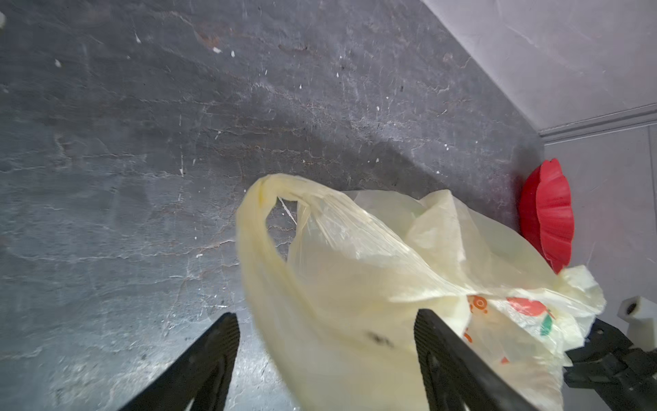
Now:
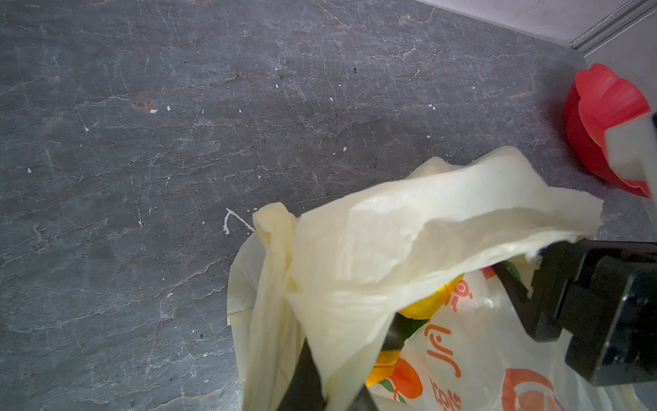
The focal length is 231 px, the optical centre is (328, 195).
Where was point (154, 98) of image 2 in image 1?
[220, 36]
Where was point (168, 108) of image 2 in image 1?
[233, 54]
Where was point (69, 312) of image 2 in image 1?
[87, 248]
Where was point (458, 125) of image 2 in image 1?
[459, 170]
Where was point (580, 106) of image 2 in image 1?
[538, 188]
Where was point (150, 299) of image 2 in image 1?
[179, 256]
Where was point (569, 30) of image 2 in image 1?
[544, 121]
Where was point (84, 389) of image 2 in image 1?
[93, 335]
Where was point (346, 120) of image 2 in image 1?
[385, 134]
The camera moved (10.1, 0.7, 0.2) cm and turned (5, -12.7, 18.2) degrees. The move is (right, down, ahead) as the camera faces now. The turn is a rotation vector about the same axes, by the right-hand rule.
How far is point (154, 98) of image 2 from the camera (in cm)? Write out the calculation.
Match in image 1: (220, 36)
Lens distortion: small, but non-square pixels can throw off triangulation
Depth by eye ~ 25.0 cm
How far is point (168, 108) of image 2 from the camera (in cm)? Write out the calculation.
Match in image 1: (233, 54)
Lens distortion: small, but non-square pixels can throw off triangulation
Depth by eye ~ 25.1 cm
